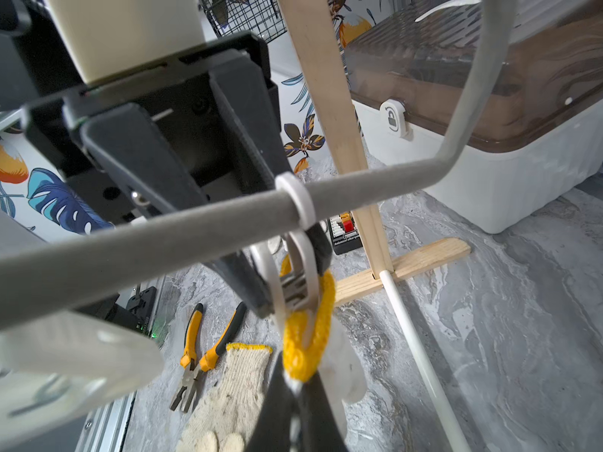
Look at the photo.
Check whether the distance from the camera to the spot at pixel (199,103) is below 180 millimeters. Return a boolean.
true
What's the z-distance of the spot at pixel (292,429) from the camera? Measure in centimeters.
6.5
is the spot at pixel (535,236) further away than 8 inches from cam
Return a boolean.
true
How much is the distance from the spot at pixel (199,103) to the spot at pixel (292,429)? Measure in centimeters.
11.7
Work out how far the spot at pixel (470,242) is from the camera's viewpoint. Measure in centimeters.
35.0
